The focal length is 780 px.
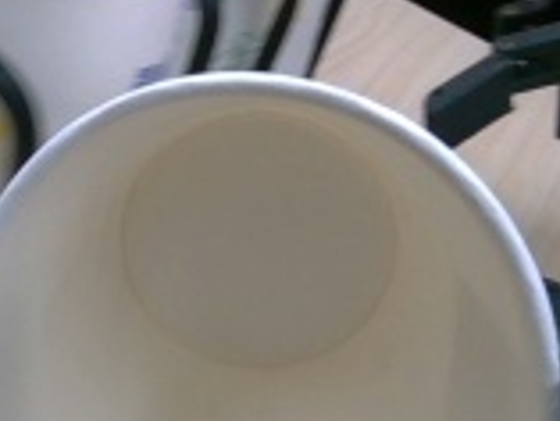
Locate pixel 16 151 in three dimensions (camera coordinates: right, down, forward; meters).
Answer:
(-0.052, -0.012, 0.147)

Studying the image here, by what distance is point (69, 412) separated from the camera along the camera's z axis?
0.301 ft

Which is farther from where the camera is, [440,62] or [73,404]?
[440,62]

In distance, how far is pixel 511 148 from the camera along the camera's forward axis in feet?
1.61

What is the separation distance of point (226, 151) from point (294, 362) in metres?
0.04

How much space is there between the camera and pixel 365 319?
120mm

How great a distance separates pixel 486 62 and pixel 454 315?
0.22 m

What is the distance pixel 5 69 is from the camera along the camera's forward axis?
0.456 ft

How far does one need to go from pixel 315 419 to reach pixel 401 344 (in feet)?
0.05

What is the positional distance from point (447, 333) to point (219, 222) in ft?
0.13

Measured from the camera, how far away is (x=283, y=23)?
0.24 meters

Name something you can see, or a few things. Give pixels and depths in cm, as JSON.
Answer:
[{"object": "cup", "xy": [255, 376], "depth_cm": 12.0}]

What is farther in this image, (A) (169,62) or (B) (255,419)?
(A) (169,62)

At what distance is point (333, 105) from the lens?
0.07 meters

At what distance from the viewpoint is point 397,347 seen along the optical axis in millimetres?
105

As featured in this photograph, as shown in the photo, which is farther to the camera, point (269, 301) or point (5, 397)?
point (269, 301)

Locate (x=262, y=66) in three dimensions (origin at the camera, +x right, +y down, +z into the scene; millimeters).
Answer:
(-7, -44, 244)

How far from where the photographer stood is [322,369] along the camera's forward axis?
118 millimetres
